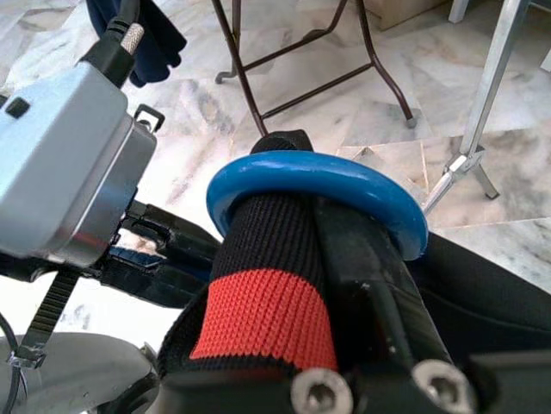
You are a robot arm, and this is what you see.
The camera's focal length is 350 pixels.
distance from camera to point (267, 363)?
(A) 8.7 cm (B) 6.2 cm (C) 17.5 cm (D) 12.3 cm
Answer:
(B) 6.2 cm
How far off is point (444, 207) from whoever took this picture?
(A) 93.9 cm (B) 178.5 cm
Answer:
(A) 93.9 cm
Judging from the image, how far is point (444, 207) from point (201, 161)?
(A) 149.8 cm (B) 76.5 cm
Answer:
(B) 76.5 cm
camera to point (201, 161) distance pls
(A) 118.2 cm (B) 235.0 cm
Answer:
(A) 118.2 cm
